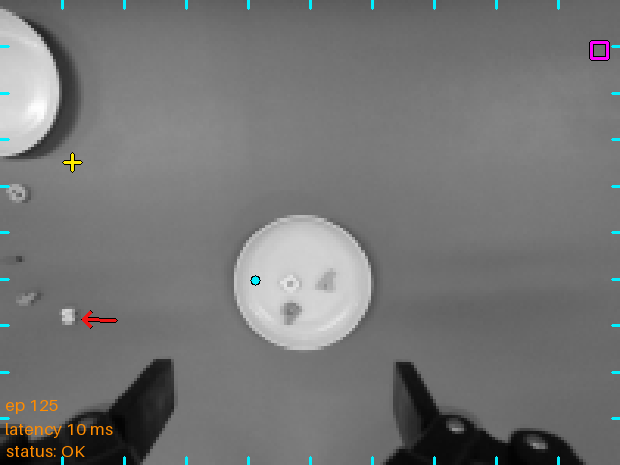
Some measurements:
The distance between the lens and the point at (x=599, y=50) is 49.7 cm.
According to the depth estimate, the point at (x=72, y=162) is 55.1 cm from the camera.
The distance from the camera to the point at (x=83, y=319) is 58.8 cm.
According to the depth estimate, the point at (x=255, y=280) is 55.7 cm from the camera.
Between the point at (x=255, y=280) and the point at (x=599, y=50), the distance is 56.6 cm.
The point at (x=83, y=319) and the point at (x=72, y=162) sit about 24.4 cm from each other.
